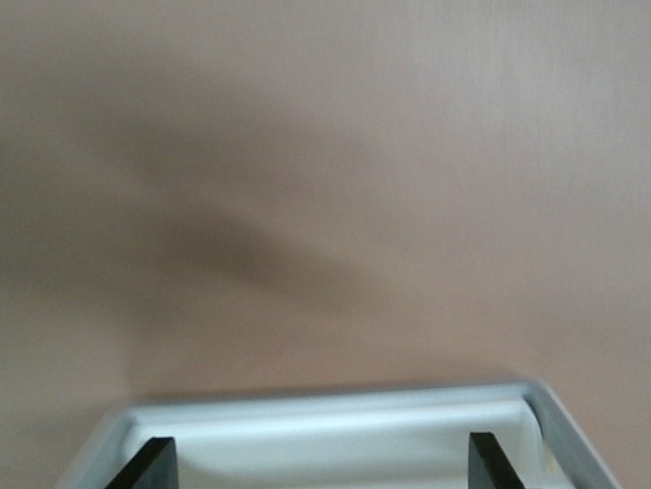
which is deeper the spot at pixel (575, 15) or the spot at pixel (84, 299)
the spot at pixel (84, 299)
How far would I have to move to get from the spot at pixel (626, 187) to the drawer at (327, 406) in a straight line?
approx. 0.225 meters
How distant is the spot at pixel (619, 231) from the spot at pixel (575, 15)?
approx. 0.127 meters
